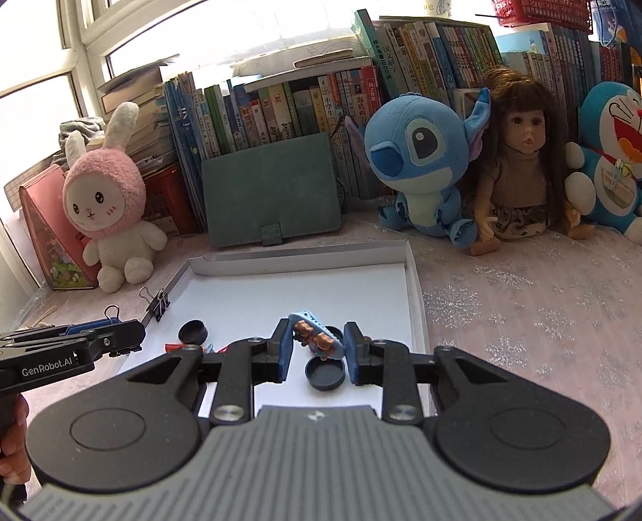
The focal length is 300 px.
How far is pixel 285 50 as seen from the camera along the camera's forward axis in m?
0.533

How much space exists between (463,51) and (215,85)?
0.417 m

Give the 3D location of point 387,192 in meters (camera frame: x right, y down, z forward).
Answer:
(0.114, -0.102, 0.470)

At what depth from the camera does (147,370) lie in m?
0.072

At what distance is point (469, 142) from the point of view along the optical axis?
0.971ft

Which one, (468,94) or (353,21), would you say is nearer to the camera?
(468,94)

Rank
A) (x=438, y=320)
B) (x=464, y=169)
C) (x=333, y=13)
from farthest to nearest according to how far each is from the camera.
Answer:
(x=333, y=13) → (x=464, y=169) → (x=438, y=320)

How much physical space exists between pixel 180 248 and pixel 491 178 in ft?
1.677

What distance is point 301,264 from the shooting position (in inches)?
14.60

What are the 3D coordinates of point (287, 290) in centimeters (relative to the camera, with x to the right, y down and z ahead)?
(-3.5, 4.2, 35.0)

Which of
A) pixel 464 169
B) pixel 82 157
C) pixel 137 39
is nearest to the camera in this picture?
pixel 464 169

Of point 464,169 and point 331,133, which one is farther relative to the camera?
point 331,133

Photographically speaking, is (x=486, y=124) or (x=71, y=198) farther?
(x=71, y=198)

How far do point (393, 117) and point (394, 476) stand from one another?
13.43 inches

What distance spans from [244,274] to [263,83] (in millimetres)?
298

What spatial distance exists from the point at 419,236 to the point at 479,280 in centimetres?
11.7

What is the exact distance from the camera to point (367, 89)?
1.303 ft

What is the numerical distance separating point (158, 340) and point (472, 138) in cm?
43.4

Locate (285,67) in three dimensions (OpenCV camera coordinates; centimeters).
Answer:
(-6.9, -40.3, 55.2)

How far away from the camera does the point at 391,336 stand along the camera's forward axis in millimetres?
266

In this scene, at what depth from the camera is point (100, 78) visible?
1.880 feet

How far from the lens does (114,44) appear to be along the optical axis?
51.6cm

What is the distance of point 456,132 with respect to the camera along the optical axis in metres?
0.290
